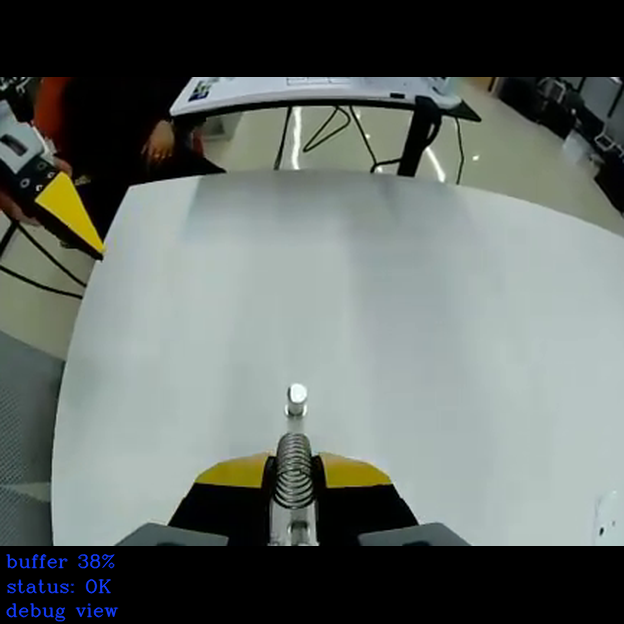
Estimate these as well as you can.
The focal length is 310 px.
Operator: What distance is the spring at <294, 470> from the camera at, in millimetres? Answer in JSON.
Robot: {"estimate_mm": 108}
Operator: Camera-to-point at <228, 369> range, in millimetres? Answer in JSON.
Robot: {"estimate_mm": 234}
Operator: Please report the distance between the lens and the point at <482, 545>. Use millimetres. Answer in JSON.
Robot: {"estimate_mm": 170}
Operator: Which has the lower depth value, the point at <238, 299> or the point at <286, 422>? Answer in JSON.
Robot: {"estimate": "point at <286, 422>"}
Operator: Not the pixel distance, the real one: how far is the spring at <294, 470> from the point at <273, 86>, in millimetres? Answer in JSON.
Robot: {"estimate_mm": 280}
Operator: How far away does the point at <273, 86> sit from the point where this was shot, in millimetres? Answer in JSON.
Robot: {"estimate_mm": 213}
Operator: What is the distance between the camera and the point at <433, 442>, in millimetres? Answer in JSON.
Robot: {"estimate_mm": 215}
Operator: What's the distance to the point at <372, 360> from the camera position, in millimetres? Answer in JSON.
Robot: {"estimate_mm": 246}
